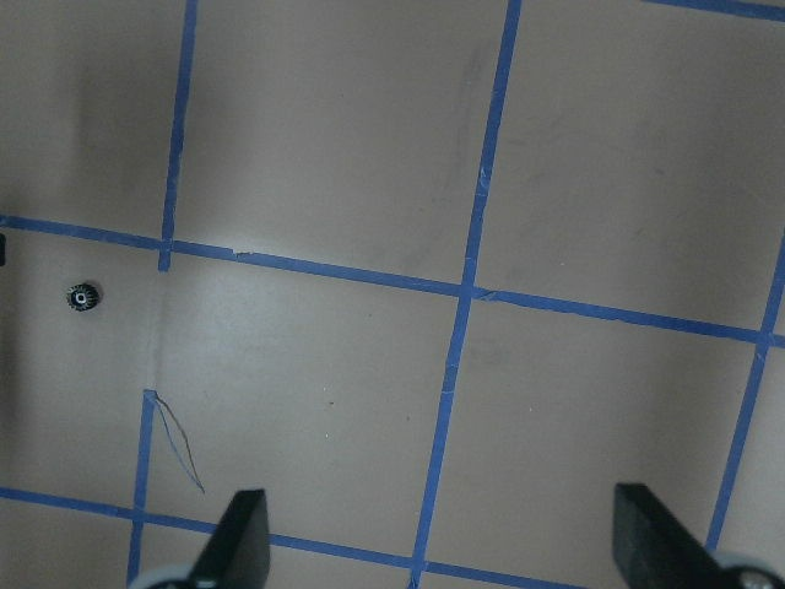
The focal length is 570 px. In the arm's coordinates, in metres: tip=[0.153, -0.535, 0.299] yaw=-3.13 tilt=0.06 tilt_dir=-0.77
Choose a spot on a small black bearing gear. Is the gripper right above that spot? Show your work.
Small black bearing gear: pixel (82, 297)
Going straight down, the gripper lands at: (428, 342)
Offset right in the picture ≈ -0.284 m
Offset up in the picture ≈ 0.044 m
Picture right, in the arm's axes = (cos(yaw), sin(yaw)) = (cos(-3.13), sin(-3.13)) = (-1.000, -0.012)
Picture up, in the arm's axes = (-sin(yaw), cos(yaw)) = (0.012, -1.000)
Move = offset right × picture right + offset up × picture up = -0.284 × (-1.000, -0.012) + 0.044 × (0.012, -1.000) = (0.285, -0.041) m
Target = tip + move = (0.153, -0.535) + (0.285, -0.041) = (0.438, -0.576) m
Length of the move = √(0.285² + (-0.041)²) = 0.288 m
Lined up (within 0.02 m)? 0.288 ≥ 0.02, so no
